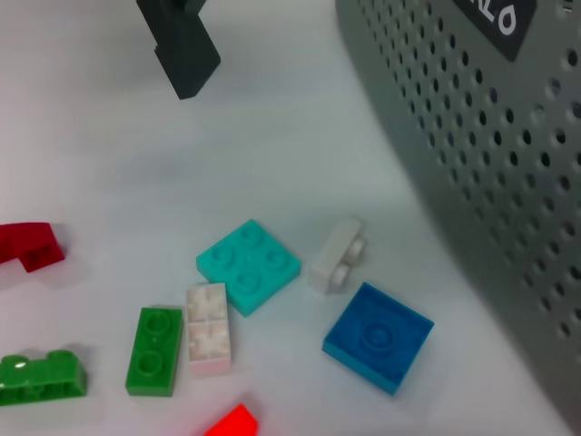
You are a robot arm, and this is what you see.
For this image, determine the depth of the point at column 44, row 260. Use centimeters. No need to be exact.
23 centimeters.

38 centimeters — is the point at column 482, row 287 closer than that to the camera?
Yes.

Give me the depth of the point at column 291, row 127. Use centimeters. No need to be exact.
29 centimeters.

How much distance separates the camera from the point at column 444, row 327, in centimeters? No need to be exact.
22 centimeters.

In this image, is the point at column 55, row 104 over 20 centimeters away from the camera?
Yes.

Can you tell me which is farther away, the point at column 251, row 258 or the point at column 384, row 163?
The point at column 384, row 163.

